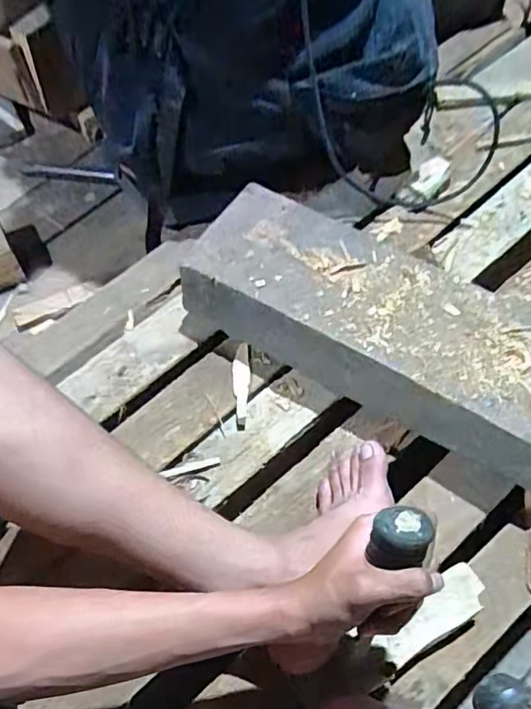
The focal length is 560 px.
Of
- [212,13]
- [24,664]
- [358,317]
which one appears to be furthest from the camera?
[212,13]

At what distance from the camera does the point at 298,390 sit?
0.651 meters

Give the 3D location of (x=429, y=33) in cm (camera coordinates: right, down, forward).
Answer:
(16.4, -29.6, 72.9)

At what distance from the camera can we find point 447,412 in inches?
21.73

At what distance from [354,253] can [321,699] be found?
447 millimetres

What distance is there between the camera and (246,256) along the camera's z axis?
2.149ft

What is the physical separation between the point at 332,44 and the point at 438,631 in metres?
0.608

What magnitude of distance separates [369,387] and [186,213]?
338 millimetres

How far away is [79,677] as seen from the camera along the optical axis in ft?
1.003

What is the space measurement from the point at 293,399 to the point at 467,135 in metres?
0.450

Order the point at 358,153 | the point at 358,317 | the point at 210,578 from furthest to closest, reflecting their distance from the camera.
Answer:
the point at 358,153, the point at 358,317, the point at 210,578

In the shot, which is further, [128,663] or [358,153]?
[358,153]

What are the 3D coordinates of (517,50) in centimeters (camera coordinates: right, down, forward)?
(35.4, -38.9, 101.3)

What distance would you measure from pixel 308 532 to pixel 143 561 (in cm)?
14.3

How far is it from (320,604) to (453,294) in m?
0.379

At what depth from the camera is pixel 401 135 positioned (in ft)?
2.676

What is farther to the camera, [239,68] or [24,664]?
[239,68]

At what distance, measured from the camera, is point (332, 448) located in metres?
0.606

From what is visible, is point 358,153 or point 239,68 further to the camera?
point 358,153

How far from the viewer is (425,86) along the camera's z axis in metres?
0.764

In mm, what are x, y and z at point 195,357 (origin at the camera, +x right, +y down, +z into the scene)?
(-82, 19, 674)

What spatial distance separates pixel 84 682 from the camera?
307 millimetres

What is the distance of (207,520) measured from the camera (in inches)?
16.48
